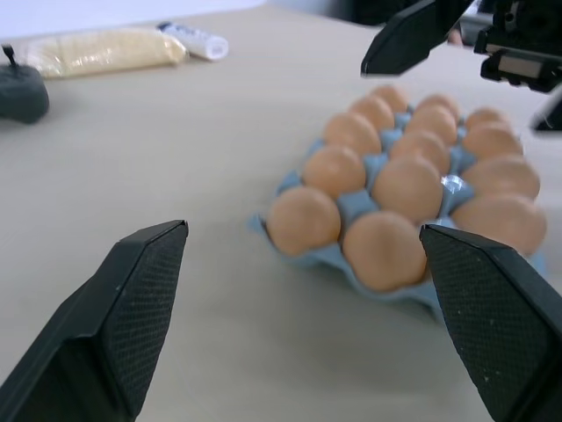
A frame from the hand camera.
**Tell me the distance from the camera to the spot at pixel column 104, row 403.
A. 11.0 inches
B. 5.1 inches
C. 2.4 inches
D. 23.5 inches**
C

**From the camera, how far is the light blue egg carton at column 359, row 208?
A. 6.4 inches
B. 3.0 inches
C. 13.7 inches
D. 1.4 inches**
A

**How far does the spot at pixel column 118, row 49 lie from the point of view of this shot?
A. 21.2 inches
B. 14.7 inches
C. 7.1 inches
D. 10.2 inches**
B

**Is the camera more than 7.8 inches away from the spot at pixel column 169, row 61?
A. Yes
B. No**
A

**Work out which of the spot at pixel column 401, row 207 and the spot at pixel column 395, row 132 is closer to the camera.
A. the spot at pixel column 401, row 207
B. the spot at pixel column 395, row 132**
A

**Is distance camera to the spot at pixel column 520, row 84 smaller than 10 inches?
A. No
B. Yes**
B

**I'd like to know the distance between the light blue egg carton at column 359, row 208 and the spot at pixel column 118, row 49.
A. 6.4 inches
B. 29.6 inches
C. 13.7 inches
D. 64.0 inches**
C

